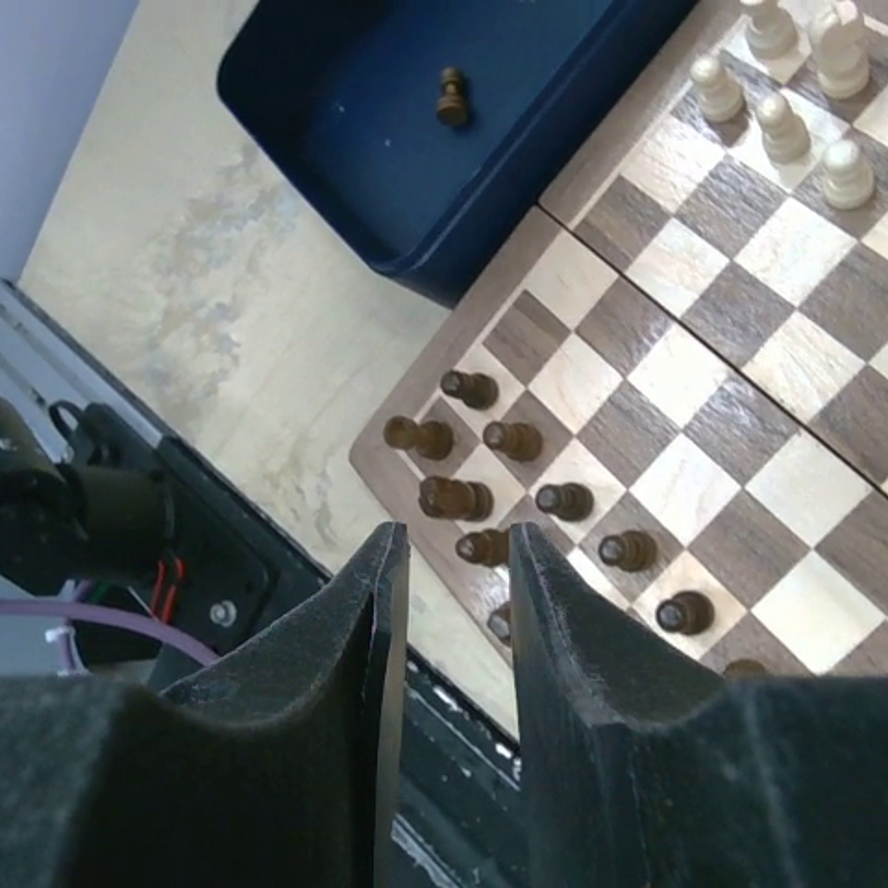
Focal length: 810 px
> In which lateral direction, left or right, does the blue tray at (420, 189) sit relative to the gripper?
left
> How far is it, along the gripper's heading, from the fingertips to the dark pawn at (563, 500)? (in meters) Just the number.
0.093
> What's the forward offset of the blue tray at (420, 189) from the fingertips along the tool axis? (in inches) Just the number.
10.8
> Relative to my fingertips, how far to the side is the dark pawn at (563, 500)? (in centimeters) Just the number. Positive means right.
+3.8
